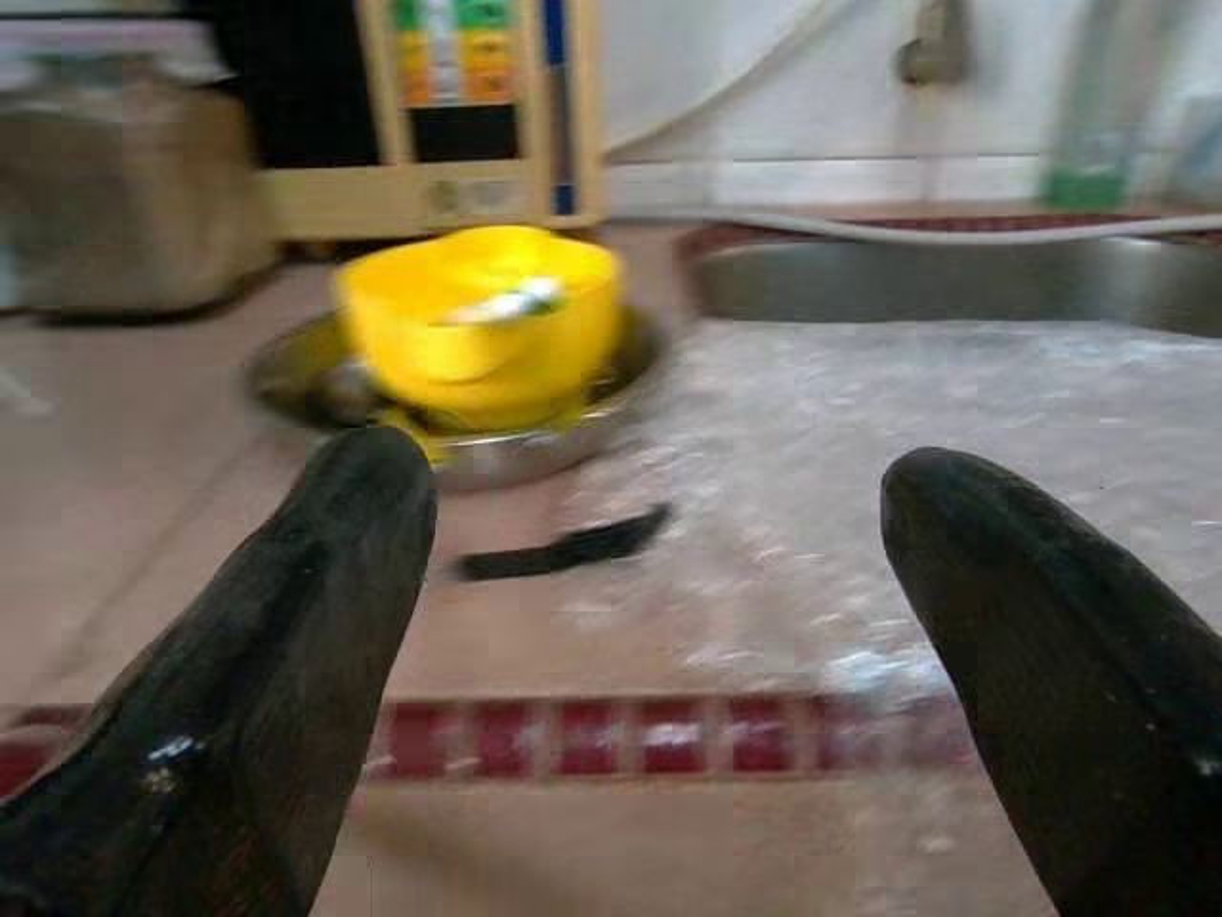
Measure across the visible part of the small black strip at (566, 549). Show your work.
Real size ≈ 6.3 cm
Opposite edges: (461, 578), (670, 522)
Apparent size = √((670 − 461)² + (578 − 522)²) = 216 px
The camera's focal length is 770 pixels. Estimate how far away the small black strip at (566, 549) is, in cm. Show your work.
Distance from the camera = focal length × real size / apparent size = 770 × 6.3 / 216 = 22.5 cm
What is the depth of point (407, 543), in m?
0.093
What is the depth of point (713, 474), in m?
0.232
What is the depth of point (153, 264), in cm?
40.3
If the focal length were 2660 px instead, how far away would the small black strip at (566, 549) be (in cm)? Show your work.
Distance from the camera = focal length × real size / apparent size = 2660 × 6.3 / 216 = 77.6 cm
